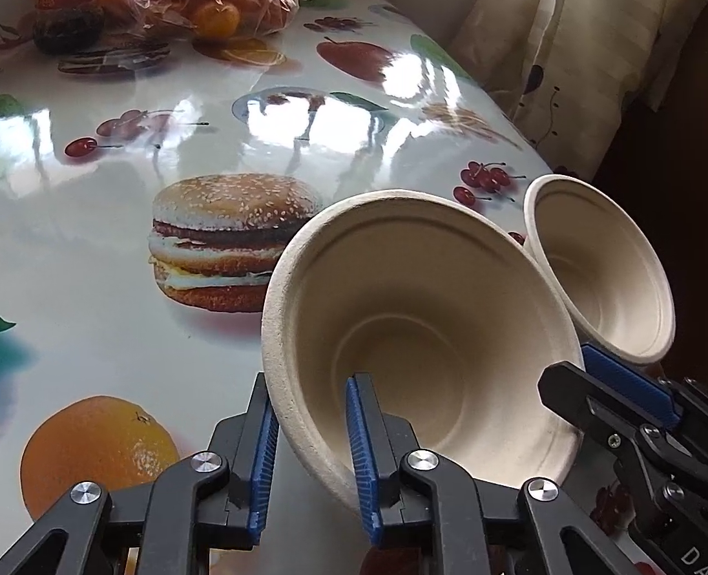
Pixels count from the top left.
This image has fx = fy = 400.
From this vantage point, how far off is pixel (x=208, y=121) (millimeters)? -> 216 mm.
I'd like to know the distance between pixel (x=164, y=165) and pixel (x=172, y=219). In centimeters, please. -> 3.9 cm.
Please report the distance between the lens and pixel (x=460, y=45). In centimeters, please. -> 59.7 cm.
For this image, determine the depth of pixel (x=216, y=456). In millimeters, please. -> 77 mm.
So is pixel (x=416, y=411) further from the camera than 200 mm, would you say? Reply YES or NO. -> NO.
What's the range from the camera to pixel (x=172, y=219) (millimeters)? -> 171 mm.
